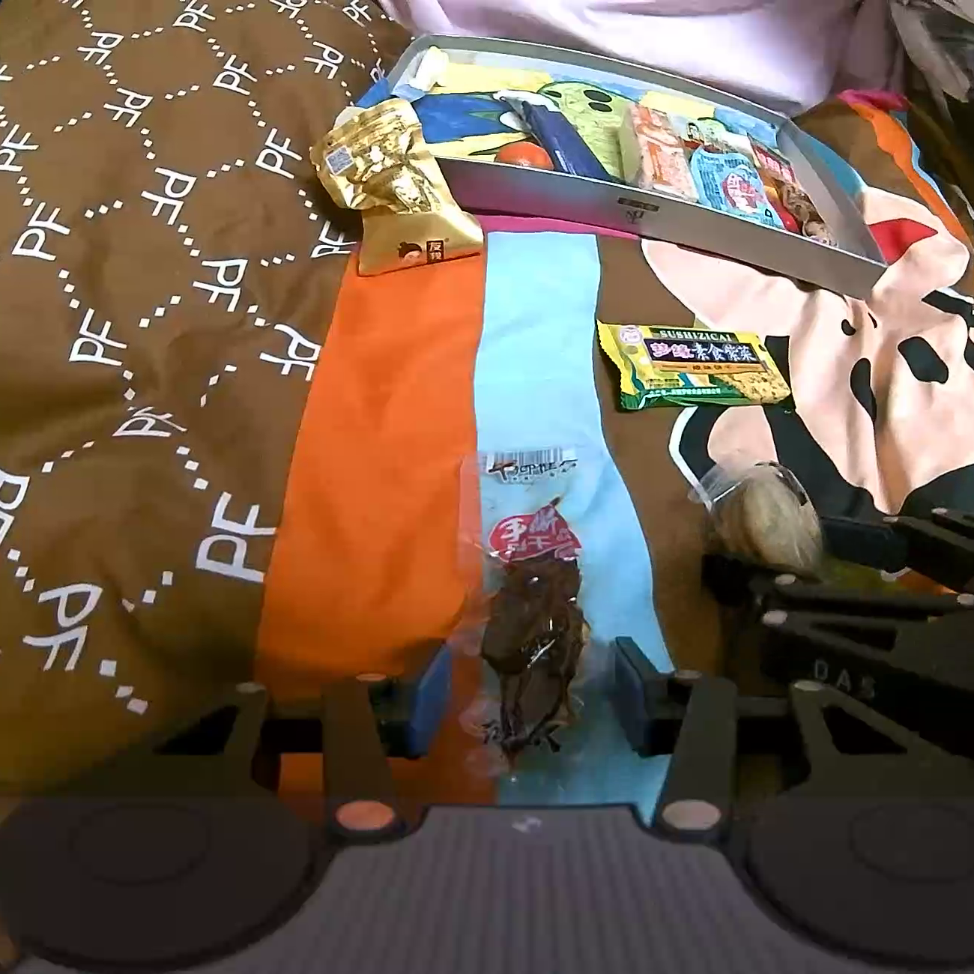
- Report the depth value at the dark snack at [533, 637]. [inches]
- About 5.8 in from the camera.
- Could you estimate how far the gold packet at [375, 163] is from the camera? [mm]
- About 240 mm from the camera.
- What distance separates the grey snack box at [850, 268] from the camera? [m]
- The grey snack box at [850, 268] sits about 0.296 m away.
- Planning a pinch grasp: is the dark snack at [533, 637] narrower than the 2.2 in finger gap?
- yes
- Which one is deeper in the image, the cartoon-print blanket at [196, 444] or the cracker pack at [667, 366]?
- The more distant is the cracker pack.
